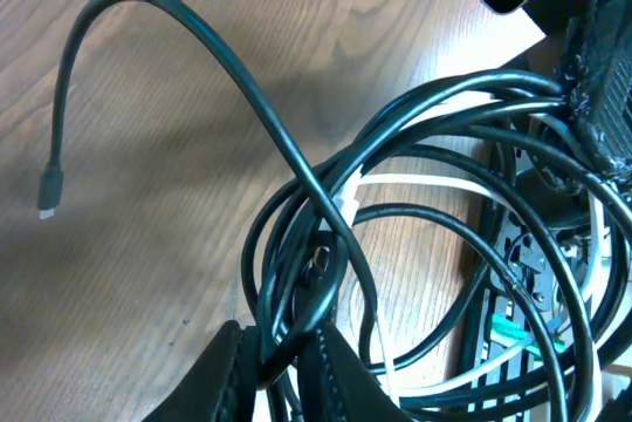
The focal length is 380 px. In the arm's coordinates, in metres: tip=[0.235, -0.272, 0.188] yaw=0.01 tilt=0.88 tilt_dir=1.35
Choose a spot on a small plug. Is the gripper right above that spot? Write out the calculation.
Small plug: at (50, 183)
Spot straight below the gripper: (280, 346)
Gap right in the image: about -0.122 m
Gap up in the image: about 0.116 m
Image right, in the arm's axes = (cos(yaw), sin(yaw)) = (cos(0.01), sin(0.01)) = (1.000, 0.010)
Image up, in the arm's axes = (-sin(yaw), cos(yaw)) = (-0.010, 1.000)
Move = gap right * image right + gap up * image up = -0.122 * (1.000, 0.010) + 0.116 * (-0.010, 1.000) = (-0.123, 0.115) m
Target = tip + move = (0.235, -0.272) + (-0.123, 0.115) = (0.112, -0.157) m
Length of the move = sqrt((-0.123)^2 + 0.115^2) = 0.168 m
Lined up (within 0.02 m)? 0.168 >= 0.02, so no
